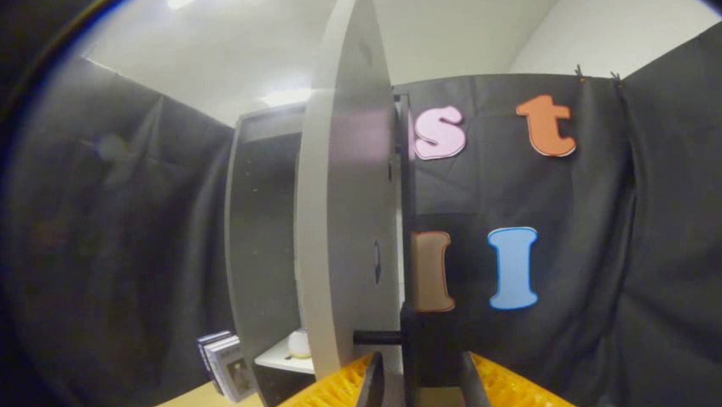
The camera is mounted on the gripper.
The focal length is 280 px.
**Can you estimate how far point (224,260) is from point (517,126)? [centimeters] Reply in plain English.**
The distance from point (517,126) to point (224,260) is 131.2 cm.

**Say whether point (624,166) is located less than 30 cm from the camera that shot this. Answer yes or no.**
No.

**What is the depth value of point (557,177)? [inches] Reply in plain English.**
Relative to the camera, point (557,177) sits at a depth of 29.6 in.

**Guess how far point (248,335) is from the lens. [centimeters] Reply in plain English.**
In camera coordinates, point (248,335) has a depth of 52.9 cm.

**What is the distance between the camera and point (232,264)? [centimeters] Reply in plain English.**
The depth of point (232,264) is 54.3 cm.

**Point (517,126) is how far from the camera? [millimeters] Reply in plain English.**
Point (517,126) has a depth from the camera of 823 mm.

